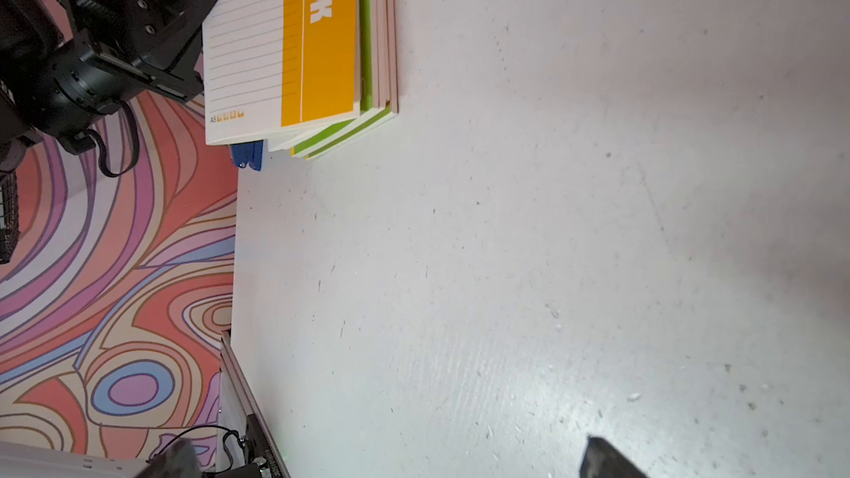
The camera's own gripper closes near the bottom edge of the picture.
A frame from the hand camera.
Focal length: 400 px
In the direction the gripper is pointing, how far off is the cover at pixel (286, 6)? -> 0.27 m.
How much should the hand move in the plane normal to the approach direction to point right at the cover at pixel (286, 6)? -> 0.08 m left / 0.10 m up.
